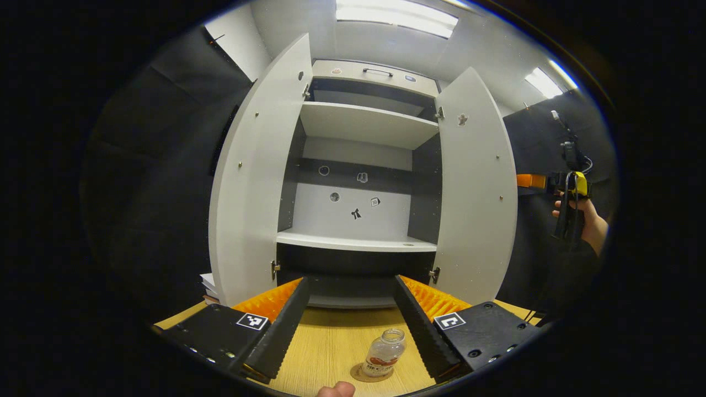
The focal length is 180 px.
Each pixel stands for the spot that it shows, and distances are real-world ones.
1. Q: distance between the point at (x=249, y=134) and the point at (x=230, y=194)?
Looks like 10.6 centimeters.
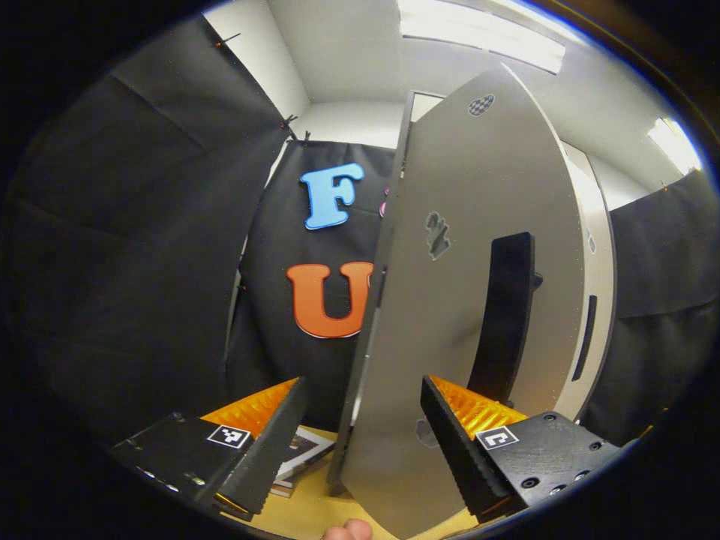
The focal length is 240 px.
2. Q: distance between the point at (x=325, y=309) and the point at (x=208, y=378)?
Looks like 48.7 centimeters.
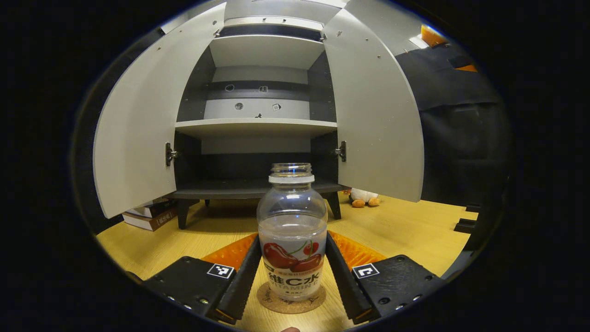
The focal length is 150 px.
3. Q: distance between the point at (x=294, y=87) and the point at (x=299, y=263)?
Looks like 72.0 centimeters.
